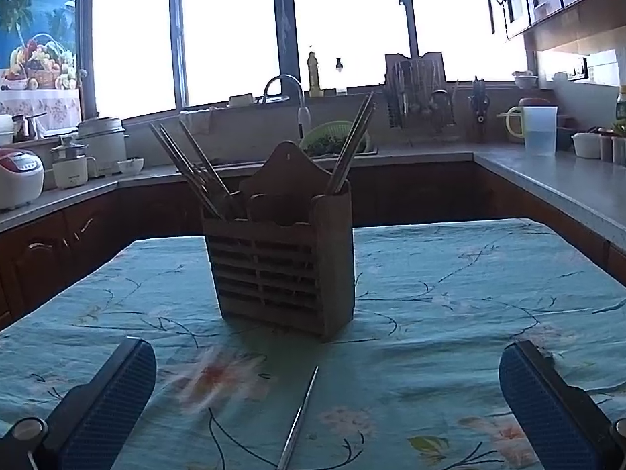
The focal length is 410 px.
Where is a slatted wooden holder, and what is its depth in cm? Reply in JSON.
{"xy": [273, 271], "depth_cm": 40.2}
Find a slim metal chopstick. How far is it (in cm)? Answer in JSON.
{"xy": [295, 429], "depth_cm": 26.7}
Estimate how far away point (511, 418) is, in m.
0.247
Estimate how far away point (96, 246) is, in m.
1.442
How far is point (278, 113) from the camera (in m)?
1.983
